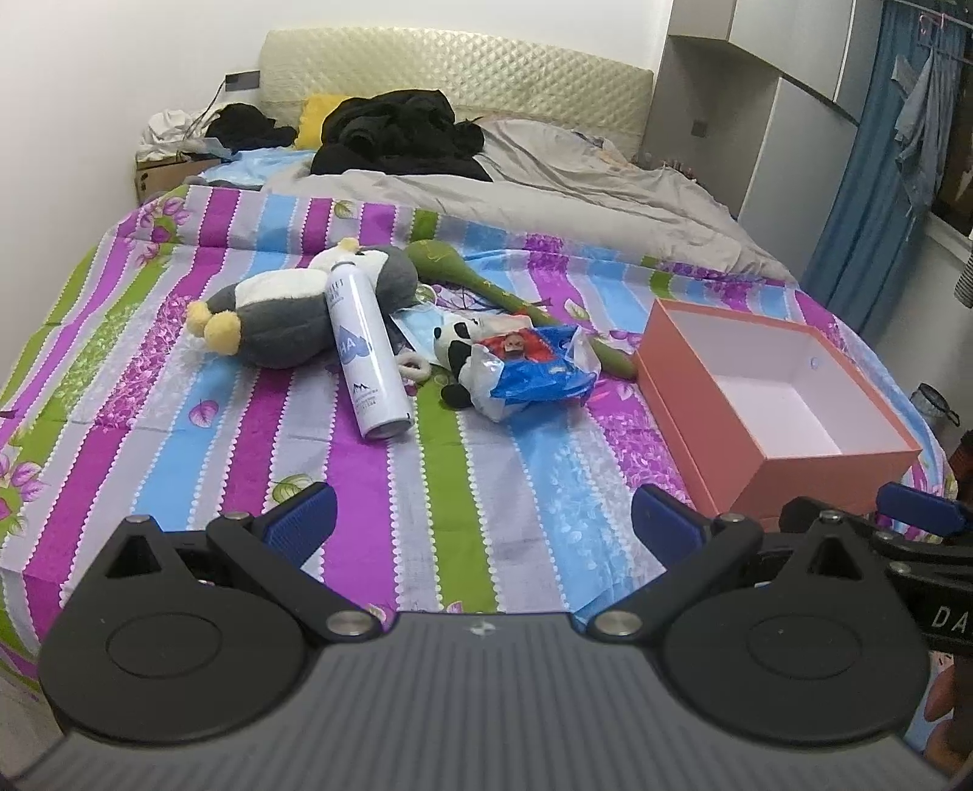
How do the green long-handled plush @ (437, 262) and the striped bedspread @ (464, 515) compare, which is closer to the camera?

the striped bedspread

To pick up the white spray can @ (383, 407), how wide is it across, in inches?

2.3 in

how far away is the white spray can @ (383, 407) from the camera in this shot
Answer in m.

0.472 m

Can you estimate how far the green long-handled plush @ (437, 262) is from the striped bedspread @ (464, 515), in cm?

48.5 cm

